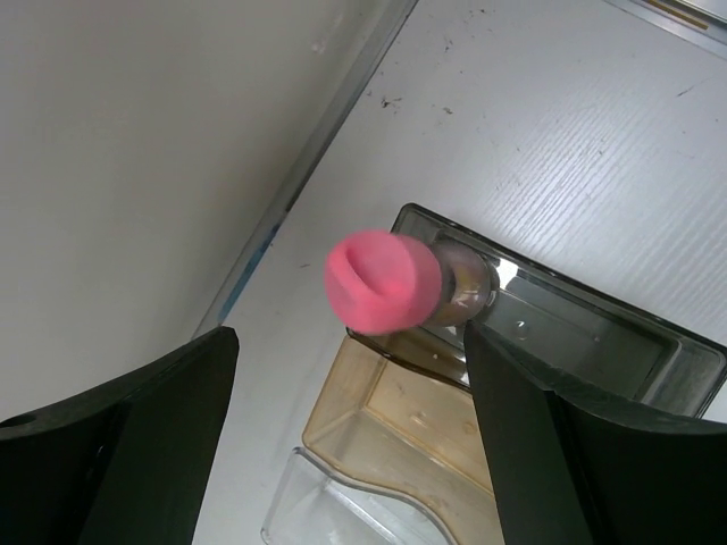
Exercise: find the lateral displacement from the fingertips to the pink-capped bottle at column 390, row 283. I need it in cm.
1.4 right
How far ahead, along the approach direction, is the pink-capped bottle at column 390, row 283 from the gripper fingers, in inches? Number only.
0.9
